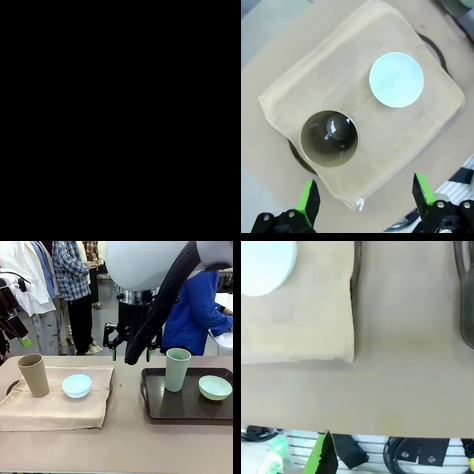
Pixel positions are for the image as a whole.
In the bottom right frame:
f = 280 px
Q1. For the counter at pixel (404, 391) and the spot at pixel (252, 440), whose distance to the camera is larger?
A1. spot at pixel (252, 440)

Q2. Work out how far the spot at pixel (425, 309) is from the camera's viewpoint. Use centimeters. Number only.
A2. 36.6

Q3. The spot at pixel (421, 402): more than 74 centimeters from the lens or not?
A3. no

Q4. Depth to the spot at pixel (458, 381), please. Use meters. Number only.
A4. 0.388

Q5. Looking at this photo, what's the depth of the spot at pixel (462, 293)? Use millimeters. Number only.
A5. 343

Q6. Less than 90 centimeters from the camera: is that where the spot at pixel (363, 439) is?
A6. yes

